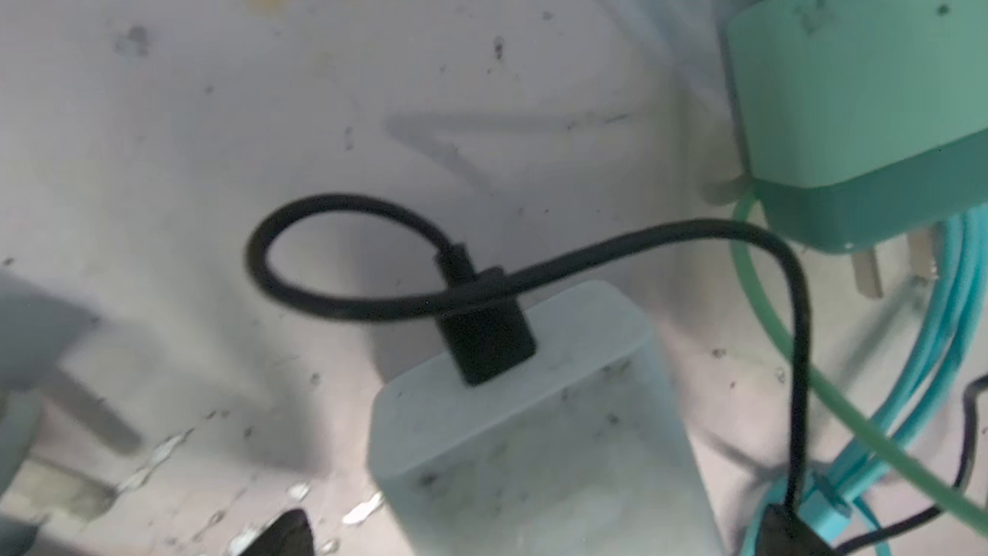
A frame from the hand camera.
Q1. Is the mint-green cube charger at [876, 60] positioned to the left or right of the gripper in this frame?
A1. right

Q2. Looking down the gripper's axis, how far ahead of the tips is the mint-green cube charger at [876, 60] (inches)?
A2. 1.0

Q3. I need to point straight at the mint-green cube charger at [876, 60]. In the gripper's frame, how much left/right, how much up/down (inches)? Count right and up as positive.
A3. (2.4, 3.0)

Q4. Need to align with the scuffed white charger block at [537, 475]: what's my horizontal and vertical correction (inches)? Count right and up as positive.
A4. (0.1, 0.7)

